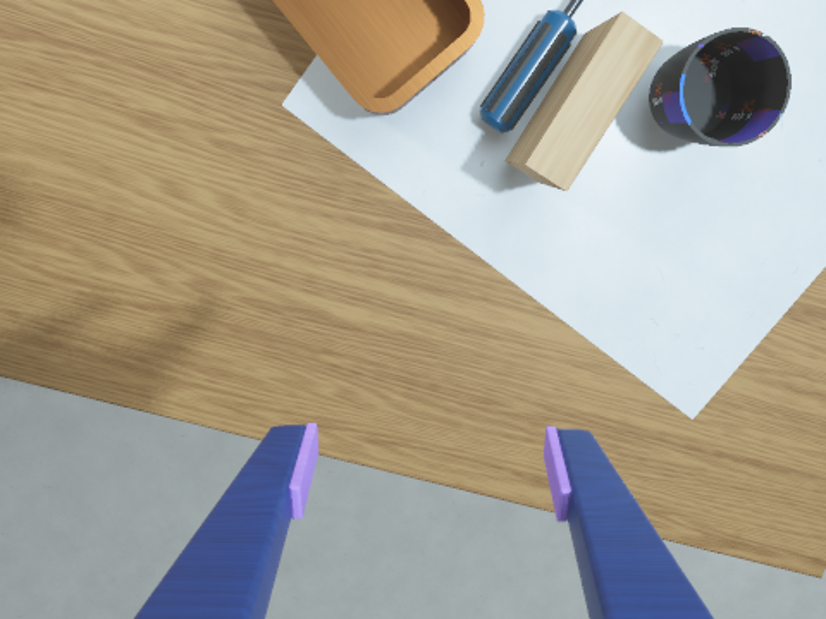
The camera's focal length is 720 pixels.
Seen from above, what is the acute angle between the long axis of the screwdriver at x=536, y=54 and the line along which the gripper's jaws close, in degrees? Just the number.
56
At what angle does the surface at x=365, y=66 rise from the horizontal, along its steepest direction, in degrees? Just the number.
0
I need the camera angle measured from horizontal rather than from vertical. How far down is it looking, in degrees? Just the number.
77
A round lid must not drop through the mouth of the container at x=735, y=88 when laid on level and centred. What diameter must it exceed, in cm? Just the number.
5.6
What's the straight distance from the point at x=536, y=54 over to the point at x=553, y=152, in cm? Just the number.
7.6
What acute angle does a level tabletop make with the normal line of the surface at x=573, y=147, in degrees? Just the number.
90
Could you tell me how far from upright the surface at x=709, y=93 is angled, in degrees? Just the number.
90
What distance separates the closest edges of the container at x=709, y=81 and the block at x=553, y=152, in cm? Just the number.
1.9
